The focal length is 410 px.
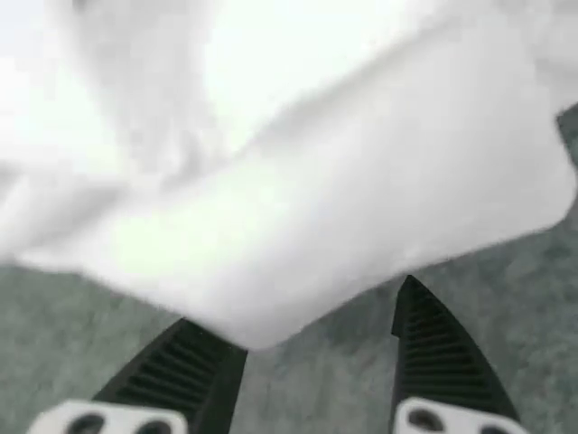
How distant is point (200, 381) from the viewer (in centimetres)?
8.8

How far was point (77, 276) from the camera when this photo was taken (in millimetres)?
124

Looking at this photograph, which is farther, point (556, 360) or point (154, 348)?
point (556, 360)

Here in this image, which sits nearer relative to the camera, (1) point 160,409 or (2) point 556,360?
(1) point 160,409

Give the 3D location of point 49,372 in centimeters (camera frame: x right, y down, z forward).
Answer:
(-8.3, 5.2, 13.6)

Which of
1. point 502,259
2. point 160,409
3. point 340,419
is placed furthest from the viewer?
point 340,419

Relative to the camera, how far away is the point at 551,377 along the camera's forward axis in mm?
147

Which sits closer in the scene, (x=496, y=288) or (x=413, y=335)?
(x=413, y=335)

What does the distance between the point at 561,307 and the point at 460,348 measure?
67mm

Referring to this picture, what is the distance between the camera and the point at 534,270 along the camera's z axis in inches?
5.14

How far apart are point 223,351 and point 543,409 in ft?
0.426

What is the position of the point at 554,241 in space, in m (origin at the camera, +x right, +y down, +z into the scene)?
(0.080, 0.008, 0.127)

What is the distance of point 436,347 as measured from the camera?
94 mm

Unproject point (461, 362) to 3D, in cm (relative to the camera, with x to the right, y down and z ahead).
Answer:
(3.6, 3.1, 8.9)

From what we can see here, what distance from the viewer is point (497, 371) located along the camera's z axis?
14.6cm

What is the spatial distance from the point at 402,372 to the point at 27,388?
12.8 cm

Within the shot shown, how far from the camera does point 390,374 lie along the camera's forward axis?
5.65 inches

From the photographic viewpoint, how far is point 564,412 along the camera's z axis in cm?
15.4

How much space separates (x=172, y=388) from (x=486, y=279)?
9.9cm

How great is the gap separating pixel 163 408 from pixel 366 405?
0.091 meters

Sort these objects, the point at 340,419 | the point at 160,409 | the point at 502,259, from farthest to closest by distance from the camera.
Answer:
1. the point at 340,419
2. the point at 502,259
3. the point at 160,409

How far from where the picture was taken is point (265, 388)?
0.143 metres

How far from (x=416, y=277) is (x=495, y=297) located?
28 millimetres
